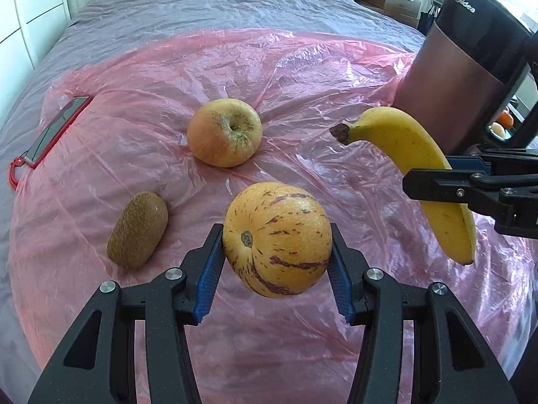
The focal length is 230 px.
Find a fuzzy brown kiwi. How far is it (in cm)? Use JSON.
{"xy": [139, 227], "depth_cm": 16.2}
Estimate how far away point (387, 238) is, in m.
0.186
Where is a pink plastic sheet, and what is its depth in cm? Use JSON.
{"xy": [257, 350], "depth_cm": 12.4}
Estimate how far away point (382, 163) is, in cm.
23.5
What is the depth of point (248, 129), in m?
0.216
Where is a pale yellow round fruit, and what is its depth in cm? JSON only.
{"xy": [224, 130], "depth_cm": 20.3}
